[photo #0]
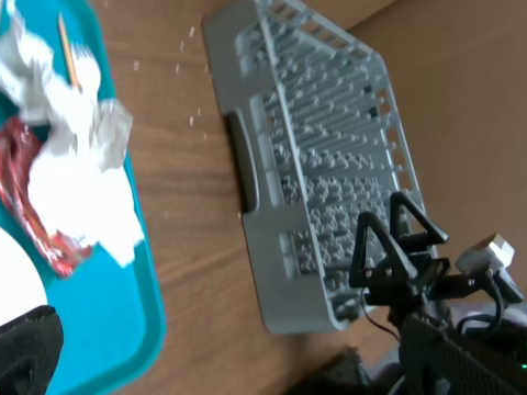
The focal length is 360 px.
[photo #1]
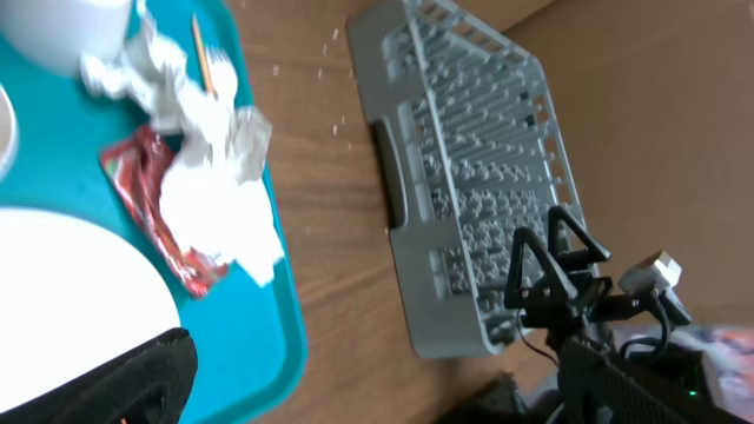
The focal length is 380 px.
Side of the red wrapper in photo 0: left.
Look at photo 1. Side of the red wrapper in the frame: left.
